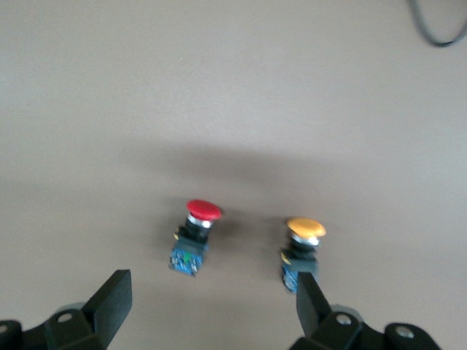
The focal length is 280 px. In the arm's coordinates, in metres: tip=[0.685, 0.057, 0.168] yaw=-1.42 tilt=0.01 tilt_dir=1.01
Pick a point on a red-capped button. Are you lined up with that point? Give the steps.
Red-capped button: at (203, 211)
Spot straight below the gripper: (225, 210)
Error right in the picture ≈ -0.022 m
Error up in the picture ≈ 0.006 m
Picture right, in the arm's axes = (cos(yaw), sin(yaw)) = (cos(-1.42), sin(-1.42)) = (0.150, -0.989)
Picture up, in the arm's axes = (-sin(yaw), cos(yaw)) = (0.989, 0.150)
Move = error right · picture right + error up · picture up = -0.022 · (0.150, -0.989) + 0.006 · (0.989, 0.150) = (0.003, 0.023) m
Target = tip + move = (0.685, 0.057) + (0.003, 0.023) = (0.688, 0.080) m
Length of the move = √(0.003² + 0.023²) = 0.023 m
Lined up (within 0.02 m)? 0.023 ≥ 0.02, so no
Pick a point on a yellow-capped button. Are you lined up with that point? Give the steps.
Yellow-capped button: at (307, 229)
Spot straight below the gripper: (225, 210)
Error right in the picture ≈ 0.091 m
Error up in the picture ≈ -0.017 m
Picture right, in the arm's axes = (cos(yaw), sin(yaw)) = (cos(-1.42), sin(-1.42)) = (0.150, -0.989)
Picture up, in the arm's axes = (-sin(yaw), cos(yaw)) = (0.989, 0.150)
Move = error right · picture right + error up · picture up = 0.091 · (0.150, -0.989) + (-0.017) · (0.989, 0.150) = (-0.003, -0.093) m
Target = tip + move = (0.685, 0.057) + (-0.003, -0.093) = (0.682, -0.036) m
Length of the move = √((-0.003)² + (-0.093)²) = 0.093 m
Lined up (within 0.02 m)? 0.093 ≥ 0.02, so no
